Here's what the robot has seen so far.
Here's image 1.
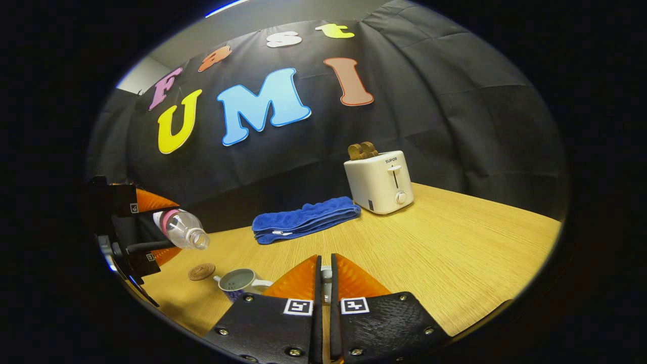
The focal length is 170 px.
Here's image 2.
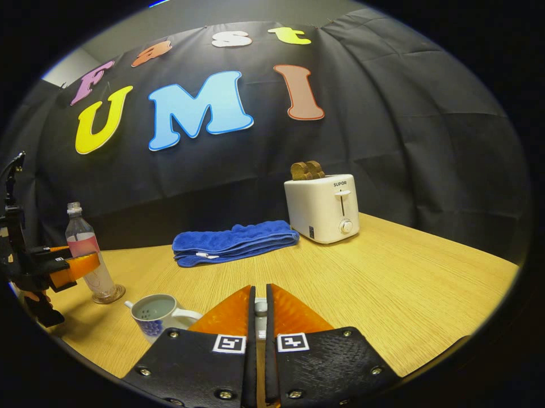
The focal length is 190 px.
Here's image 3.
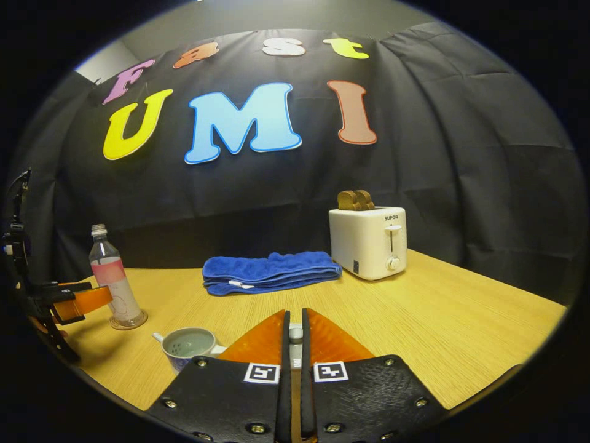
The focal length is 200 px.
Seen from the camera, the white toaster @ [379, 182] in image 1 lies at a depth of 37.1 centimetres.
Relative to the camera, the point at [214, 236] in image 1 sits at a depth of 54.8 centimetres.
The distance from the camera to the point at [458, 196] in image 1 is 32.5 centimetres.
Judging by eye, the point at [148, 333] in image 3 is 19.8 centimetres from the camera.
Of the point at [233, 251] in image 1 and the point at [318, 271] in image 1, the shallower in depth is the point at [318, 271] in image 1.
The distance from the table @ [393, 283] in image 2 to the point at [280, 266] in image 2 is 21.0 centimetres.
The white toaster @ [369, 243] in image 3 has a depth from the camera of 37.1 centimetres.
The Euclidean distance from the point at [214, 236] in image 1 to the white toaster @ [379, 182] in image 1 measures 68.2 centimetres.
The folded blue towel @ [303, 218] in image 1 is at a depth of 45.8 centimetres.
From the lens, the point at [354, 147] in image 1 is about 48.0 centimetres away.
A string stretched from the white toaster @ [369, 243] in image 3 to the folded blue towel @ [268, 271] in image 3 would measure 23.9 centimetres.
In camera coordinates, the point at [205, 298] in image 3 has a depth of 36.0 centimetres.
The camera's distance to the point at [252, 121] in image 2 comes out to 57.3 centimetres.
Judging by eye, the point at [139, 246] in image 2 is 54.4 centimetres from the camera.
